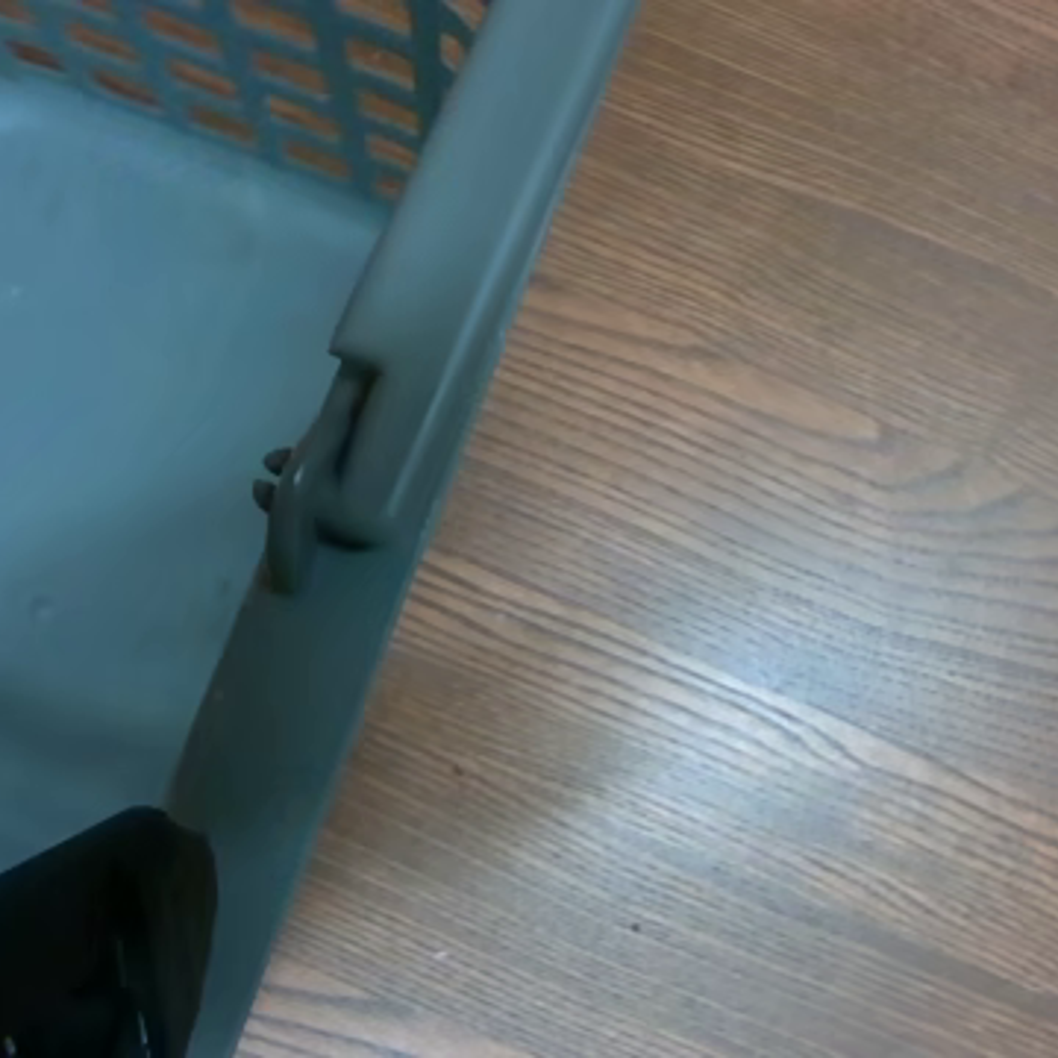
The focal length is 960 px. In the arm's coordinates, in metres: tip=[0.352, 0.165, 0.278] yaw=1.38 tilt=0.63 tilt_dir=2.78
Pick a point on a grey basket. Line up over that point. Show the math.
Grey basket: at (74, 204)
Spot straight below the gripper: (554, 733)
Offset right in the image ~ -0.198 m
Offset up in the image ~ 0.205 m
Image right, in the arm's axes = (cos(yaw), sin(yaw)) = (cos(1.38), sin(1.38)) = (0.190, 0.982)
Image up, in the arm's axes = (-sin(yaw), cos(yaw)) = (-0.982, 0.190)
Move = offset right * image right + offset up * image up = -0.198 * (0.190, 0.982) + 0.205 * (-0.982, 0.190) = (-0.239, -0.155) m
Target = tip + move = (0.352, 0.165) + (-0.239, -0.155) = (0.113, 0.010) m
Length of the move = sqrt((-0.239)**2 + (-0.155)**2) = 0.285 m
Lined up before the move (within 0.02 m)? 0.285 >= 0.02, so no
